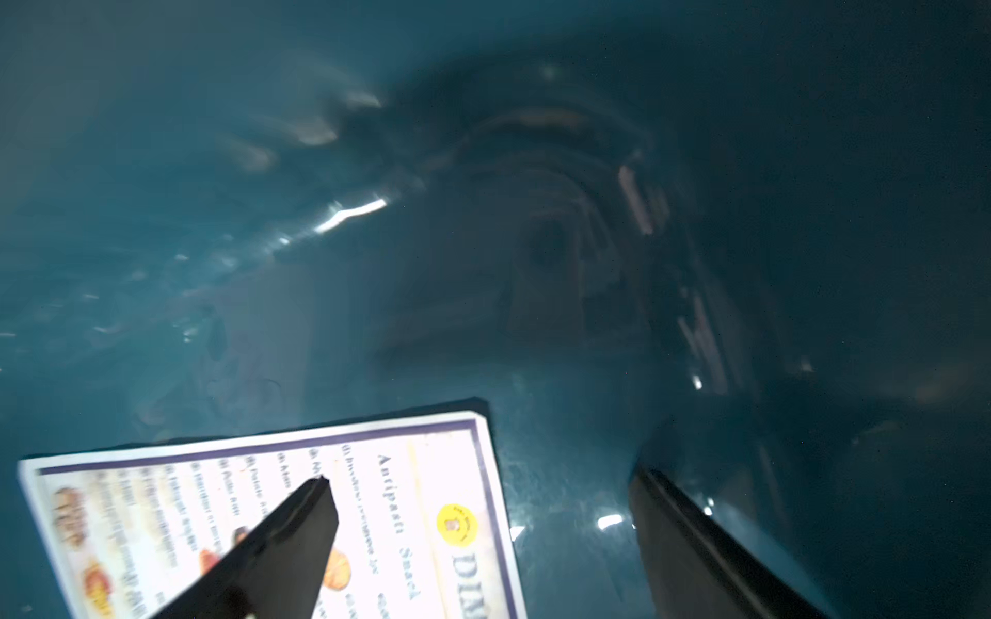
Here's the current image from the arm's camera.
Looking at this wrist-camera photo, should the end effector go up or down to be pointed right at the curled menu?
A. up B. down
B
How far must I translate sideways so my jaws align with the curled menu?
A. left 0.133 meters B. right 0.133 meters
A
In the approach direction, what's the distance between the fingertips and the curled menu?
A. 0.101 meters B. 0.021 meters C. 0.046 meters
B
